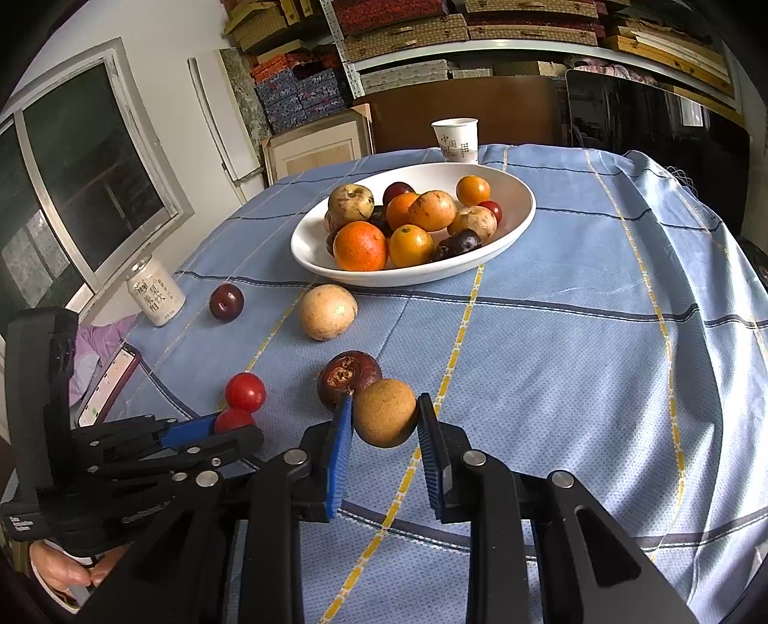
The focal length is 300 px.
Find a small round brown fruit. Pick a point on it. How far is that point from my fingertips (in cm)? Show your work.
Where the fingertips would meet: at (388, 408), depth ≈ 12.9 cm
Small round brown fruit: at (385, 412), depth ≈ 10.9 cm
Ahead = object depth - fingertip depth = 10.9 - 12.9 = -2.0 cm
Right of the fingertips ≈ -0.1 cm
Down from the fingertips ≈ -0.4 cm
Total distance = √(ahead² + right² + down²) = √((-2.0)² + (-0.1)² + (-0.4)²) = 2.0 cm
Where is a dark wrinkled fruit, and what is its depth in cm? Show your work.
Pixel: (348, 377)
Edge pixels: (318, 393), (373, 358)
Apparent span = √((373 - 318)² + (393 - 358)²) = 65 px
Actual span ≈ 4.0 cm
Depth = focal length · actual span / apparent span = 300 · 4.0 / 65 = 18.5 cm
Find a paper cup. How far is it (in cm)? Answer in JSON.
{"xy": [456, 138], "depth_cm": 37.0}
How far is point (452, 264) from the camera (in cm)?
19.8
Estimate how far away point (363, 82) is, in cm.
102.1
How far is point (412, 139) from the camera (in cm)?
112.3
